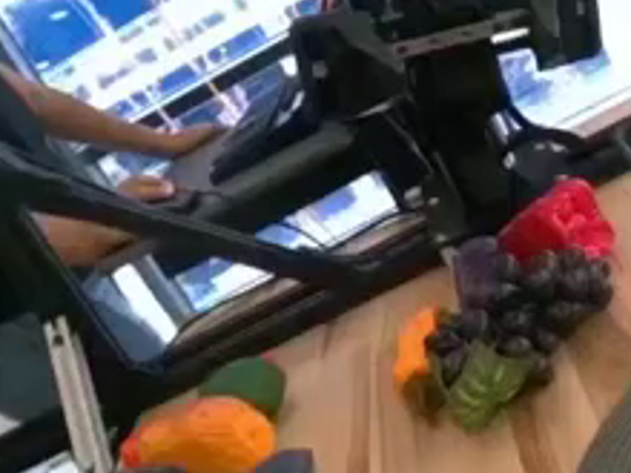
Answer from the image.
[request] what's the real distance the spot at pixel <434, 107> to the spot at pixel <394, 394>
[reply] 24.9 cm
[request] Find the distance between the spot at pixel <434, 107> and the camera.
[reply] 73.3 cm
[request] Which lies at a shorter distance from the camera: the spot at pixel <293, 190> or the spot at pixel <483, 199>?
[reply] The spot at pixel <483, 199>
[request] What's the as-the-crow-flies distance from the spot at pixel <575, 227> to the spot at pixel <554, 362>?
[reply] 11.4 cm
